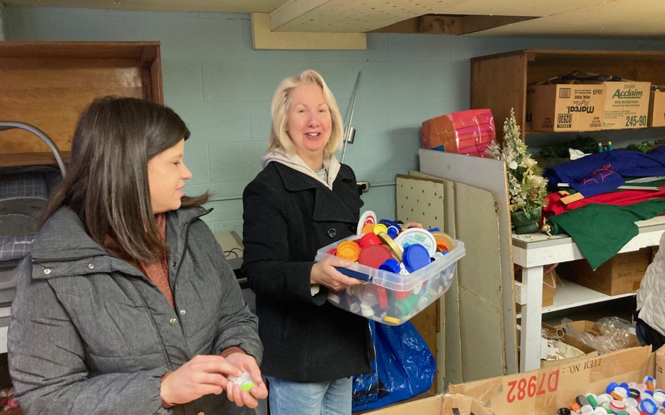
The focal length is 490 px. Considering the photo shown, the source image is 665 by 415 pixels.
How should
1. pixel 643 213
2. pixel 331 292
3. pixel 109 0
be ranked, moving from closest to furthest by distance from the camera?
pixel 331 292, pixel 109 0, pixel 643 213

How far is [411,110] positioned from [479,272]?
995mm

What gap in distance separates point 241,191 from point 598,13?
1801 millimetres

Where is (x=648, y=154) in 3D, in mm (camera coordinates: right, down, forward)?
(1759, -299, 2734)

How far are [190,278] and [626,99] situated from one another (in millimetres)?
2557

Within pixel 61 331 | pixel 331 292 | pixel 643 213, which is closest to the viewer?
pixel 61 331

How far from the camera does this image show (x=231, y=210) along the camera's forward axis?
241 centimetres

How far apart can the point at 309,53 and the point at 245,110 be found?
0.43m

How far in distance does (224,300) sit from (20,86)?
1395mm

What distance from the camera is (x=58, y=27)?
1995mm

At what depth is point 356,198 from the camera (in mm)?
1653

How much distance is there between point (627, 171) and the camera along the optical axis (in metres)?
2.55

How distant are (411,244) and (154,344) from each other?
27.4 inches

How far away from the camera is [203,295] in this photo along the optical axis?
1.12 m

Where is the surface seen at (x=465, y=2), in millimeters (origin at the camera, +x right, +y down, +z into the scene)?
(511, -786, 1880)

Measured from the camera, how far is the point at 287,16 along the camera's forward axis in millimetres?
2078

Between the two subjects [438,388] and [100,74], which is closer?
[100,74]

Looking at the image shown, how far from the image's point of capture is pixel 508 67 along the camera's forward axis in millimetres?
2529

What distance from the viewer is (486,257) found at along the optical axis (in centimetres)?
212

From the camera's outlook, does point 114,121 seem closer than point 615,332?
Yes

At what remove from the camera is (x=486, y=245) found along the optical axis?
6.93 ft

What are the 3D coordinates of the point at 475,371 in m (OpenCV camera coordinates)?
(0.66, 0.76, 2.28)

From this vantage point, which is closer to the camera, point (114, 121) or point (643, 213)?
point (114, 121)
